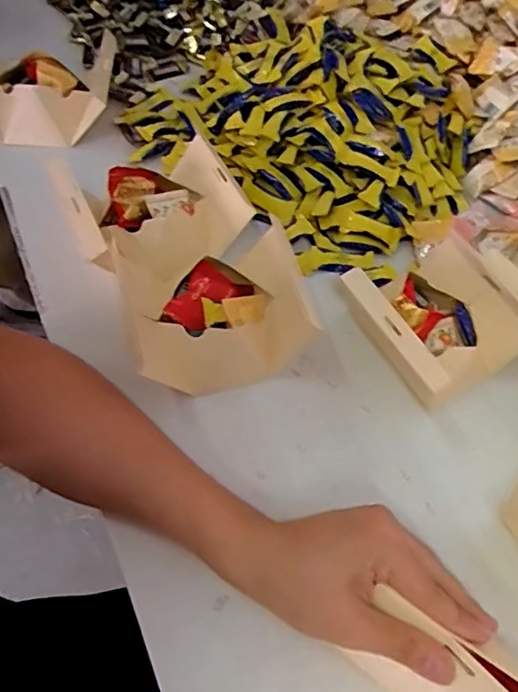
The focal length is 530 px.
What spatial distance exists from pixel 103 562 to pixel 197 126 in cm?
83.2

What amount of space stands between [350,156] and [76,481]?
432mm

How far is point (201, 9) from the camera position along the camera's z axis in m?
0.742

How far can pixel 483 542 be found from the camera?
1.366 ft

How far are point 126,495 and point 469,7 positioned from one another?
735mm

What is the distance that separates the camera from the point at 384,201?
580 mm

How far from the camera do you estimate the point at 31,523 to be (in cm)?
104.4

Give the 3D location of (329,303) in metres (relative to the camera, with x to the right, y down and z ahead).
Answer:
(0.067, -0.040, 0.509)

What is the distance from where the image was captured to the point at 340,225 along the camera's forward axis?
565mm

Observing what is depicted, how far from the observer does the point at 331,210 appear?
0.569 metres

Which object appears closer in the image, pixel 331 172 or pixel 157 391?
pixel 157 391

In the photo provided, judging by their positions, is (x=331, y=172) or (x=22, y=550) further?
(x=22, y=550)

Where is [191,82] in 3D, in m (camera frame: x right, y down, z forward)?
(-0.088, -0.343, 0.693)

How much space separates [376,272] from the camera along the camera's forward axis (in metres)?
0.534

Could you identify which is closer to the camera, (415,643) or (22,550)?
(415,643)

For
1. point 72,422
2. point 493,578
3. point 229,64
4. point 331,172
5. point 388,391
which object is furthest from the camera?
point 229,64

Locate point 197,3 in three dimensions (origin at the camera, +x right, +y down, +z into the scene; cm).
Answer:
(-8.6, -48.0, 74.7)

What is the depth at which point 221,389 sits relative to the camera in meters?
0.459

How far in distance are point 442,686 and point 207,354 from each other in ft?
0.922

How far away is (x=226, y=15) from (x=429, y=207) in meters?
0.395

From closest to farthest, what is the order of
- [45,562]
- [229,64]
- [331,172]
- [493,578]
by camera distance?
[493,578], [331,172], [229,64], [45,562]

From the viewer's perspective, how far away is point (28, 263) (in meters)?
0.511

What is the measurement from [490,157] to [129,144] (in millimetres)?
424
